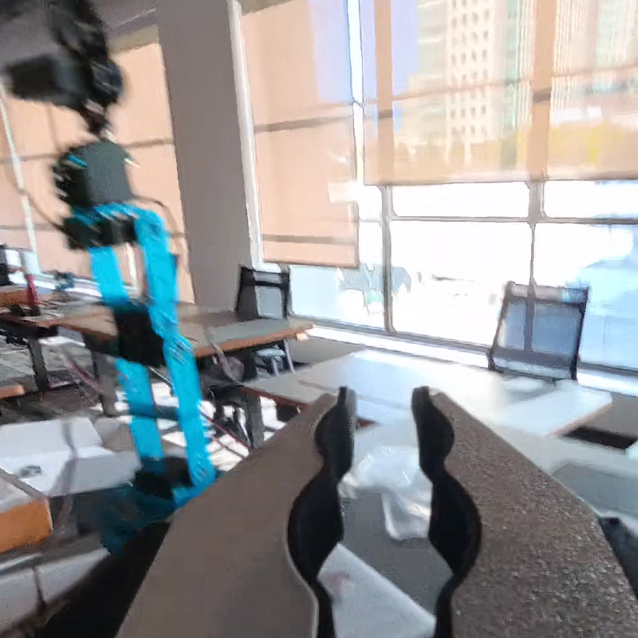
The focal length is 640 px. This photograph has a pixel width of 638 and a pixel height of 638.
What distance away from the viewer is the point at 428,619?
0.456 m

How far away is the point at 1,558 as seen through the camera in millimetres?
1279

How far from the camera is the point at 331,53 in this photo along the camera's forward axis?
16.130 ft

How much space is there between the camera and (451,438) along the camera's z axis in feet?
0.359

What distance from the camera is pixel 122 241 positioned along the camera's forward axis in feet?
1.593

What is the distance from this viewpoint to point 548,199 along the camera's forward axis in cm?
397.8

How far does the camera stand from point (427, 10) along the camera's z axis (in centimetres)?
442.2

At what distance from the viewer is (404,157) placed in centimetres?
469.7

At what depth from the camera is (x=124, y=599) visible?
8.0cm
